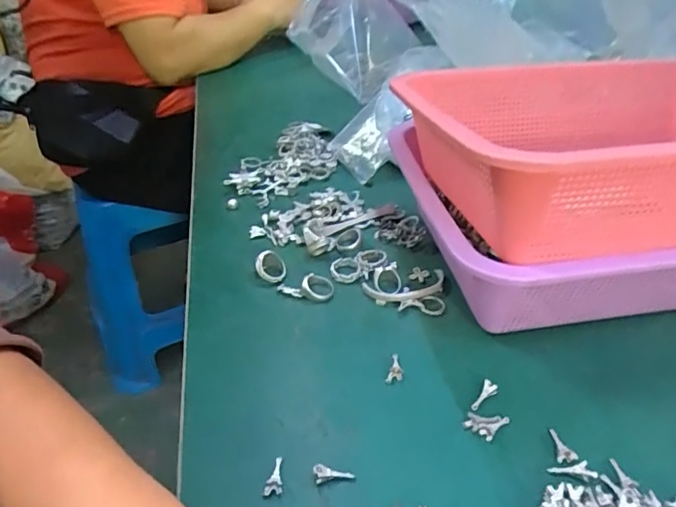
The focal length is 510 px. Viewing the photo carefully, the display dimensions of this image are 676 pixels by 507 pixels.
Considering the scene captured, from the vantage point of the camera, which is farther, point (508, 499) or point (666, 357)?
point (666, 357)

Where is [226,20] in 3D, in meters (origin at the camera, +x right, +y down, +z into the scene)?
(-0.171, -0.356, 0.787)

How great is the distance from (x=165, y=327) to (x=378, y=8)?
2.603ft

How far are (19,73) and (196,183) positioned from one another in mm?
1285

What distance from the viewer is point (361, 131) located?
1.834 feet

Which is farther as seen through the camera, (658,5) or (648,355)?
(658,5)

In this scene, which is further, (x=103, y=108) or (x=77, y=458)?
(x=103, y=108)

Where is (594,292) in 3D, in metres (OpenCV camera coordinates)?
(0.156, 0.024, 0.314)

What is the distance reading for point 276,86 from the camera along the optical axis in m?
0.767

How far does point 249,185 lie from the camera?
51.5 cm

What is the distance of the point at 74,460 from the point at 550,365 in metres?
0.277

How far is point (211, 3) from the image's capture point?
3.109ft

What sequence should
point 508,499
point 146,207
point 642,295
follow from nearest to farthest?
point 508,499
point 642,295
point 146,207

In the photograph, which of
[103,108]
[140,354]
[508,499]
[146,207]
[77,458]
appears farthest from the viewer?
[140,354]

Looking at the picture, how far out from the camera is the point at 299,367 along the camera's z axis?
33.6 cm

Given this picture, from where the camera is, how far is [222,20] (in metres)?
0.794

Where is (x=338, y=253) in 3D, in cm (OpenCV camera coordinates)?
(0.0, 0.0, 42.9)

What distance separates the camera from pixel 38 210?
1.601 metres

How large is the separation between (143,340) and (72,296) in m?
0.387

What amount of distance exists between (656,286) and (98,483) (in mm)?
330

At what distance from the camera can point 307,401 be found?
1.022 ft

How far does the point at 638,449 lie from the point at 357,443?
0.159 meters

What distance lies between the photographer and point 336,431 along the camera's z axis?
0.986ft
